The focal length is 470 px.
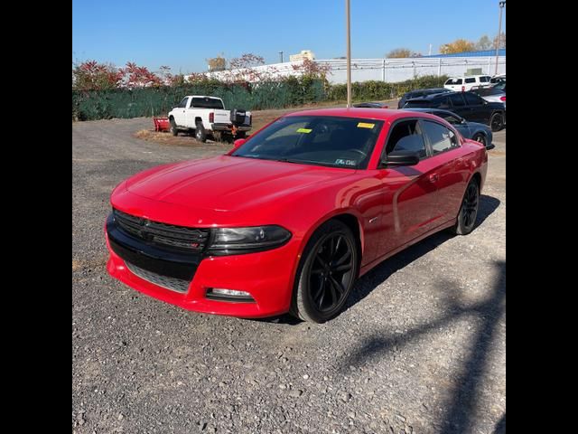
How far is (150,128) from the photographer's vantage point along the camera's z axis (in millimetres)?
22078

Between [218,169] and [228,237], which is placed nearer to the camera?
[228,237]

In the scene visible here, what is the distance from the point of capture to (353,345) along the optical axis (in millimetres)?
3107

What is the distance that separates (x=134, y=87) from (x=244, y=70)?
10.4 m

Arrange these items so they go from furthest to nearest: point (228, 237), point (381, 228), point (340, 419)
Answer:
point (381, 228) → point (228, 237) → point (340, 419)

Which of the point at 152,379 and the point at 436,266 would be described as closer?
the point at 152,379

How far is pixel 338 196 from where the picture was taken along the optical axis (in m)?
3.33

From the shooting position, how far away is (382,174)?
3.84 meters

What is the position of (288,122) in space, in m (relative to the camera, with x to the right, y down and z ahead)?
(0.00, -0.95, 4.70)

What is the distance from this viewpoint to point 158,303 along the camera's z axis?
3.62 meters

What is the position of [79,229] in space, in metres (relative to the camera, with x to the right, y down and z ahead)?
(-2.51, 0.15, 5.60)

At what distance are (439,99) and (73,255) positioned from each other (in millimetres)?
14646

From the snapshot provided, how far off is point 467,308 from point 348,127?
6.14ft

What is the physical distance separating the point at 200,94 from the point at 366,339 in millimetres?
30098

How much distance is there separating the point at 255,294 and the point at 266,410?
72 cm

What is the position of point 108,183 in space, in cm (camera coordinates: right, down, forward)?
(-333, -61, 863)

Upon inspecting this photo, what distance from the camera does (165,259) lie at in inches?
117

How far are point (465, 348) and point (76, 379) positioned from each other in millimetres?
2449

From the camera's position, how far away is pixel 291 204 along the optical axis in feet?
9.98

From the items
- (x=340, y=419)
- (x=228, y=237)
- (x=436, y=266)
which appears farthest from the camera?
(x=436, y=266)

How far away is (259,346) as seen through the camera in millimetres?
3074

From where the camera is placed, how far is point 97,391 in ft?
8.55

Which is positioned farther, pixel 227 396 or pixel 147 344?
pixel 147 344
